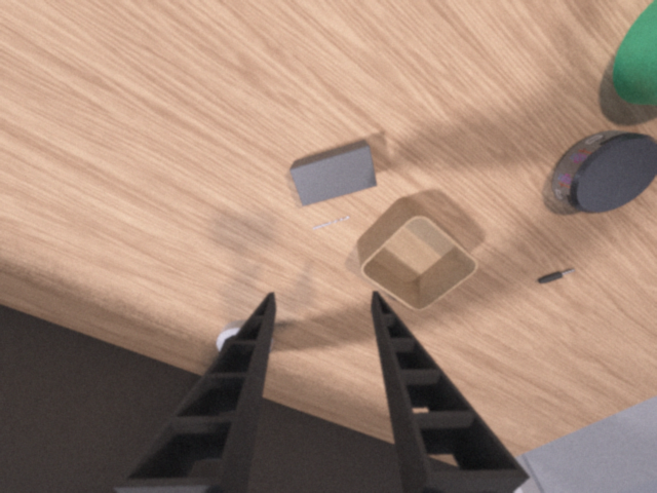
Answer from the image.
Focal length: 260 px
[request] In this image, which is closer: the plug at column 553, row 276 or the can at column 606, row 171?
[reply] the can
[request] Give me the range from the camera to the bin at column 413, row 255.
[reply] 35.9 centimeters
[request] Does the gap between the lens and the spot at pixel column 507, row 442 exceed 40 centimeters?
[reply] yep
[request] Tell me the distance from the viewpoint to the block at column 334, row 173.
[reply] 26.5 centimeters
